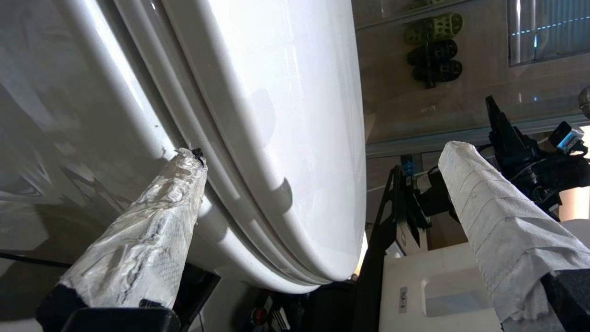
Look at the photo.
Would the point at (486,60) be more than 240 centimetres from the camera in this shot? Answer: No
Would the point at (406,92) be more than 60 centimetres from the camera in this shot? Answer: Yes
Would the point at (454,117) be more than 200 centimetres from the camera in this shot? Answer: No
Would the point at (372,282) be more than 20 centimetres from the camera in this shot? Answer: Yes
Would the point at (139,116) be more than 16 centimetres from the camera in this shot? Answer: No
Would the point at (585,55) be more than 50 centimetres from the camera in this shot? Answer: Yes
